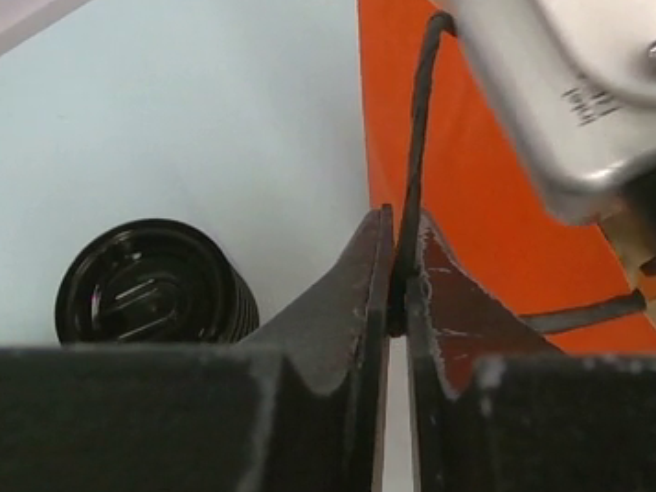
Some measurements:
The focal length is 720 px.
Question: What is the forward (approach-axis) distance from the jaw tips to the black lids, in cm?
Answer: 10.9 cm

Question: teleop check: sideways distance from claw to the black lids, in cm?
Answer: left: 13.5 cm

